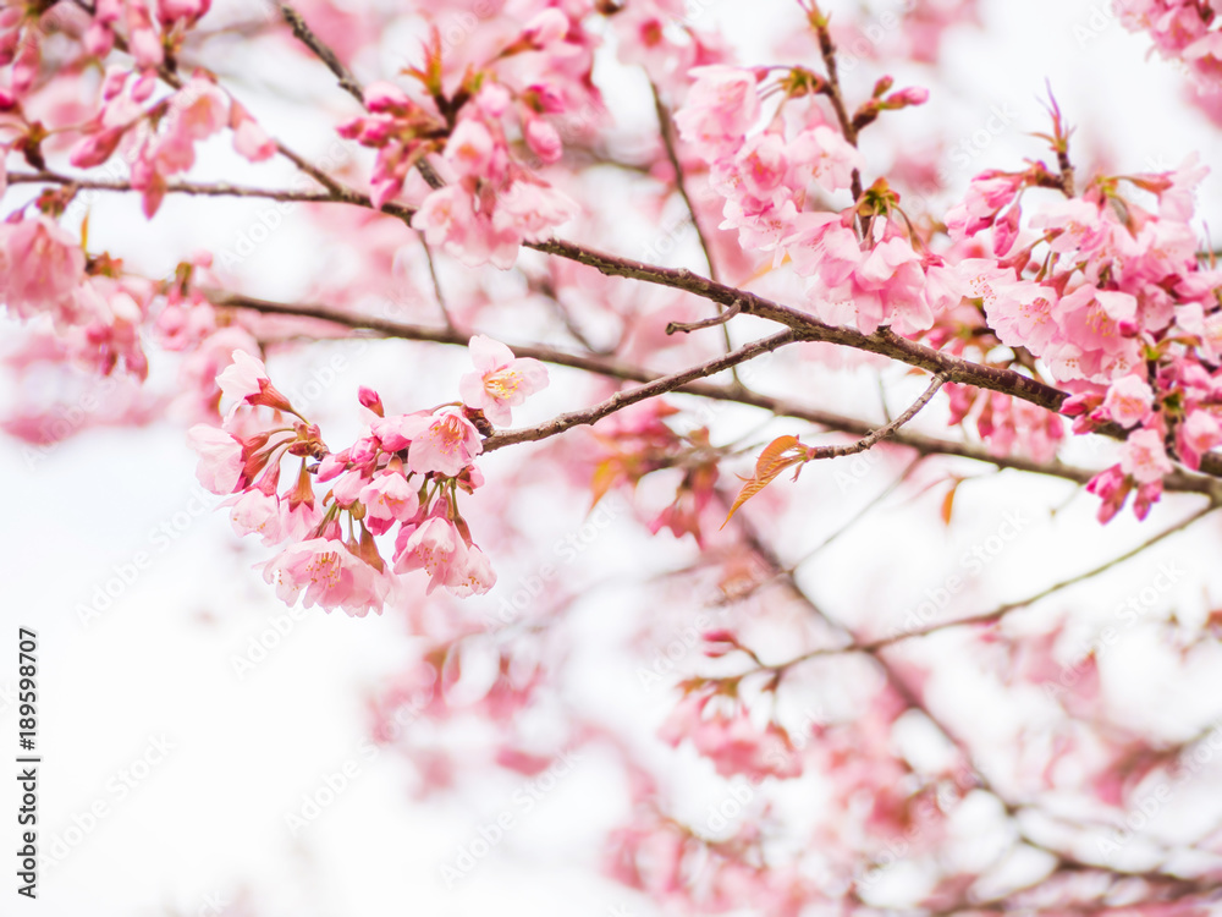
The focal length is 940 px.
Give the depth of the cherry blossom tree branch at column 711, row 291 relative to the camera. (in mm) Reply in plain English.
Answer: Measured from the camera, the cherry blossom tree branch at column 711, row 291 is 207 millimetres away.
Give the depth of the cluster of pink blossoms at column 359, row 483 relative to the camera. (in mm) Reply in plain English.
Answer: Measured from the camera, the cluster of pink blossoms at column 359, row 483 is 209 millimetres away.
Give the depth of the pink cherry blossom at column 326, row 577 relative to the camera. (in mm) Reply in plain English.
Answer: Measured from the camera, the pink cherry blossom at column 326, row 577 is 223 millimetres away.
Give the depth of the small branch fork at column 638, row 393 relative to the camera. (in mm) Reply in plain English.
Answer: Measured from the camera, the small branch fork at column 638, row 393 is 197 millimetres away.
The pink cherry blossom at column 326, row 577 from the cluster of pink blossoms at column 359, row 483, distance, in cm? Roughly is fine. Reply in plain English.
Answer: The pink cherry blossom at column 326, row 577 and the cluster of pink blossoms at column 359, row 483 are 3 centimetres apart.
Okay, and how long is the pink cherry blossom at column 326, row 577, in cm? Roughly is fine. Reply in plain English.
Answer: The actual length of the pink cherry blossom at column 326, row 577 is close to 3 centimetres.
